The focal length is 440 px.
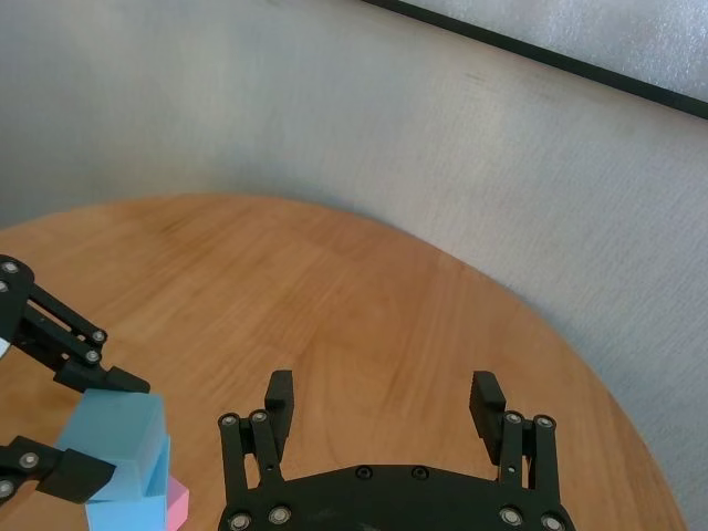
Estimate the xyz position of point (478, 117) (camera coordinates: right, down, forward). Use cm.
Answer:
(13.9, -16.7, 48.4)

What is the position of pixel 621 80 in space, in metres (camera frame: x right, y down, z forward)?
(0.234, -0.165, 0.379)

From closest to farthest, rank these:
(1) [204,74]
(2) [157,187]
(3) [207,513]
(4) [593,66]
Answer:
1. (3) [207,513]
2. (4) [593,66]
3. (1) [204,74]
4. (2) [157,187]

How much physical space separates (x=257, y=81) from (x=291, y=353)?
1.488 feet

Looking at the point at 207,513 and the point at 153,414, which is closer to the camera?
the point at 153,414

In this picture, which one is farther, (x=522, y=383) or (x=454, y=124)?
(x=454, y=124)

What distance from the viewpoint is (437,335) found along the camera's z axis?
0.42m

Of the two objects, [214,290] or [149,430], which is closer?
[149,430]

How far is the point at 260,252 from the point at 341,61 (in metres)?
0.28

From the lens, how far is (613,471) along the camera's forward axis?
0.33 m

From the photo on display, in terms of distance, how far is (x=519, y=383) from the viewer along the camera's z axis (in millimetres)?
391

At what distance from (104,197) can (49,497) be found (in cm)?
90.2

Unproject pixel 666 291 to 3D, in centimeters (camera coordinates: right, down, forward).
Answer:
(31.9, 2.4, 44.1)

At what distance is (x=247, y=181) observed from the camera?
71.8 centimetres

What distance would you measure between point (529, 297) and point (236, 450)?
18.37 inches

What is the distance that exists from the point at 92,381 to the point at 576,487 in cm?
32.2

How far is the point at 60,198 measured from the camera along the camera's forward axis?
1106mm

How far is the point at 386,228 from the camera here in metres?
0.57

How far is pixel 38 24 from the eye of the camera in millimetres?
887

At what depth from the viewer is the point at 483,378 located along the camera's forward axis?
15.8cm

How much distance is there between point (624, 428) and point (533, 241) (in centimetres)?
21.1

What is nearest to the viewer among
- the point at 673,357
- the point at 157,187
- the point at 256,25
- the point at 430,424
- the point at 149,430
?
the point at 149,430

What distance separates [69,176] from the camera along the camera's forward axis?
1.04 metres
